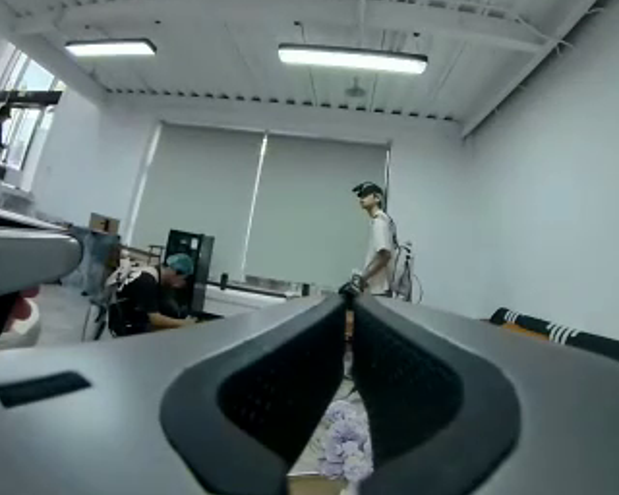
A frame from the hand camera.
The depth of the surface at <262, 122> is 358 cm.
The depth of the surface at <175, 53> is 262 cm.
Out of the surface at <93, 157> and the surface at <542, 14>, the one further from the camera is the surface at <93, 157>.
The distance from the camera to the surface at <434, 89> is 255 cm.
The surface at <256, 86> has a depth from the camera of 312 cm.
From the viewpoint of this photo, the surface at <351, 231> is 363 cm away.
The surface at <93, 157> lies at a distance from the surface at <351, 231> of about 396 cm.
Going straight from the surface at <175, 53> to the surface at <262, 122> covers 138 cm.
